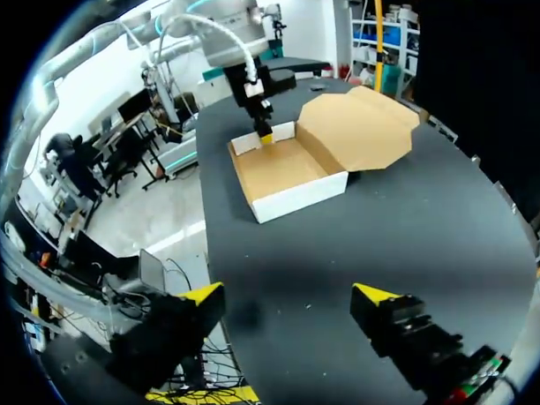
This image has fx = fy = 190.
The point at <227, 191> sits 32.8 centimetres from the camera.
The point at <320, 292> sits 19.2 centimetres from the camera.
The point at <356, 360> sits 12.9 centimetres from the camera.
The point at <163, 156> sits 152.2 centimetres from the camera.
The point at <332, 148> sits 28.6 centimetres from the camera.
The point at <284, 310> sits 18.6 centimetres from the camera.
